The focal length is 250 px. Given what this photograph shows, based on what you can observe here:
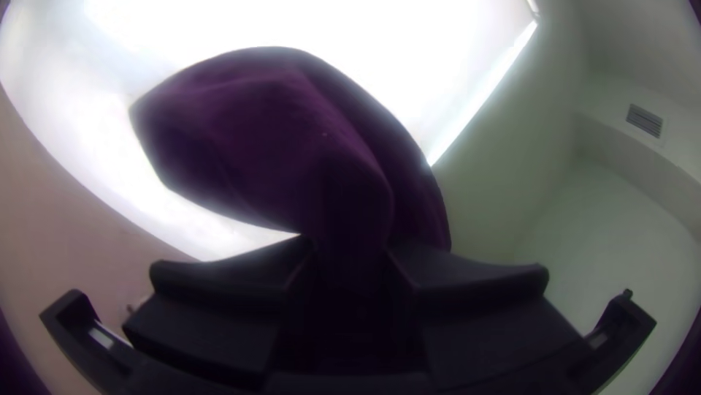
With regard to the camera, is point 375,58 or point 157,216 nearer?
point 157,216

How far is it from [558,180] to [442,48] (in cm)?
107.6

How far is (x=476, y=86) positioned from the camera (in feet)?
2.28

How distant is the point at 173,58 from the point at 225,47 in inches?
5.80

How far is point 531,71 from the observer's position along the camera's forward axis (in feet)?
2.34

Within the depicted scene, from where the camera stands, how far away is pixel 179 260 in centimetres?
38.9

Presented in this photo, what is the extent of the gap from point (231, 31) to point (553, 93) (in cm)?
120.3

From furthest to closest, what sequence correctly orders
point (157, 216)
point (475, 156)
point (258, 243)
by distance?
point (475, 156) > point (258, 243) > point (157, 216)

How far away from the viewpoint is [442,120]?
28.28 inches

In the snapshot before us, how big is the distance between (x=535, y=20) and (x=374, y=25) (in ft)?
2.18

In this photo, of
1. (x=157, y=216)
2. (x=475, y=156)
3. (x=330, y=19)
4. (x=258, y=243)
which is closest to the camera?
(x=157, y=216)

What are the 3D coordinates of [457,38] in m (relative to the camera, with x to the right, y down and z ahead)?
(0.307, -0.375, 0.612)

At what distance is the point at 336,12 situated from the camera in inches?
20.72

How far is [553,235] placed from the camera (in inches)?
38.93

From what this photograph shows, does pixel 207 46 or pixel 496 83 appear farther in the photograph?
pixel 496 83

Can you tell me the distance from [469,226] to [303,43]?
2.999 feet

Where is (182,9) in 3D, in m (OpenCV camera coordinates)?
(-0.407, -0.383, 0.411)

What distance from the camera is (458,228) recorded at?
0.94 meters

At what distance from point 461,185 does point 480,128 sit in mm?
217

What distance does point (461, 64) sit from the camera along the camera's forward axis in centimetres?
65.0

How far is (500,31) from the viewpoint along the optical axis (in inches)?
24.35

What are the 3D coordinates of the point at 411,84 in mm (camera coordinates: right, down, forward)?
(164, -227, 647)

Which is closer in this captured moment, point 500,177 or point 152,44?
point 152,44
